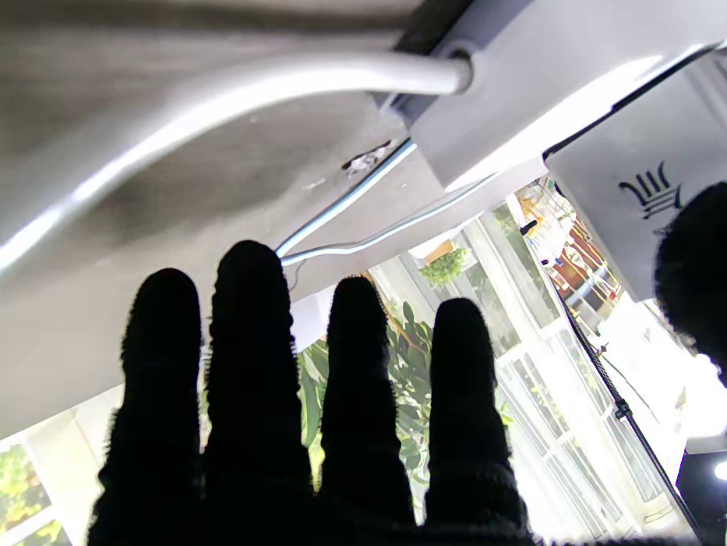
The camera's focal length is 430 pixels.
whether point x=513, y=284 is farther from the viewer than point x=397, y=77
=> yes
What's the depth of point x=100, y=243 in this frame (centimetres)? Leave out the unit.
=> 9.9
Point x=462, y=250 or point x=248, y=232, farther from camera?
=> point x=462, y=250
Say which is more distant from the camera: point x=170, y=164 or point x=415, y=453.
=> point x=415, y=453
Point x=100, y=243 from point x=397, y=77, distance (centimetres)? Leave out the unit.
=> 7.8
